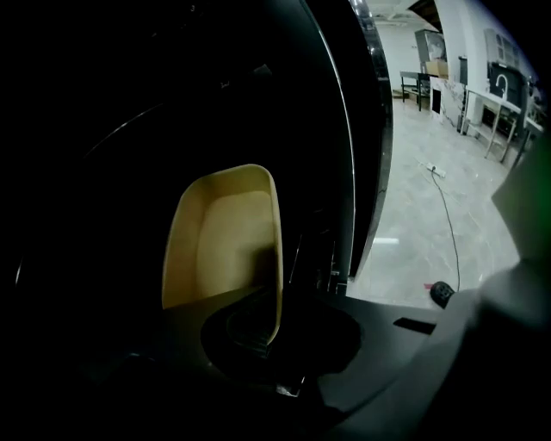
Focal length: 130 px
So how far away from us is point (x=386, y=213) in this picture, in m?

About 0.769 m.

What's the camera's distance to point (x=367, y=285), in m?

Depth: 0.586 m.

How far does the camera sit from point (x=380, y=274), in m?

That's 0.584 m.

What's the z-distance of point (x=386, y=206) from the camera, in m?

Around 0.799 m.

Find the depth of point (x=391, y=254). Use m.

About 0.611 m from the camera.

